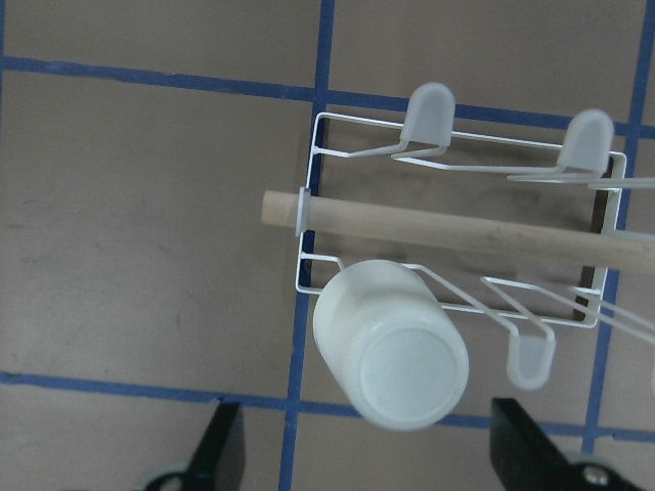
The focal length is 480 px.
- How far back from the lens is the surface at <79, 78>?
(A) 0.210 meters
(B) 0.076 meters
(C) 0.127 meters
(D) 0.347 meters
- (D)
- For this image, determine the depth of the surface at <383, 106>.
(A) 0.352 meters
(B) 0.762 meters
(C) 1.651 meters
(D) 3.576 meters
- (A)
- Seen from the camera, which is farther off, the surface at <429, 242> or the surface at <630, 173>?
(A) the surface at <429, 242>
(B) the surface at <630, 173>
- (B)
